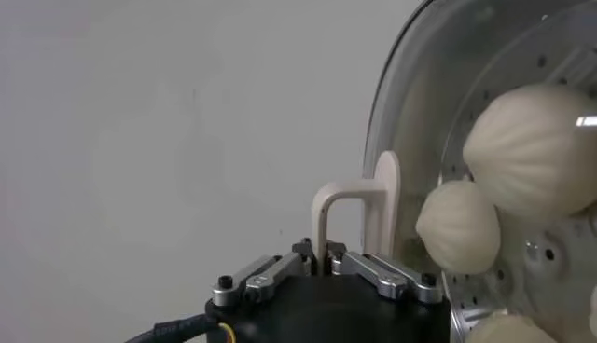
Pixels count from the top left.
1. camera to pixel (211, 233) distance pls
51.4 cm.
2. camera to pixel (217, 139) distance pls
49.4 cm.
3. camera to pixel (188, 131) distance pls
49.2 cm.
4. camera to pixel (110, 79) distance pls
47.9 cm.
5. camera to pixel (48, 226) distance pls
50.7 cm.
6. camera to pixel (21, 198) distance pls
49.9 cm.
